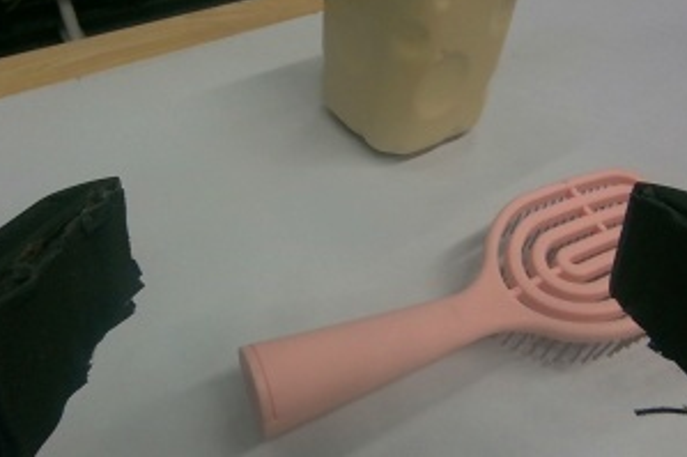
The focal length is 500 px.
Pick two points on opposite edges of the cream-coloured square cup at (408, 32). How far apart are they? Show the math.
True size ≈ 9.8 cm
Endpoints: (323, 28), (505, 38)
Size in the image = √((505 − 323)² + (38 − 28)²) = 182 px
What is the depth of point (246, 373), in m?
0.166
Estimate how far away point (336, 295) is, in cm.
22.5
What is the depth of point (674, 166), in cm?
30.1
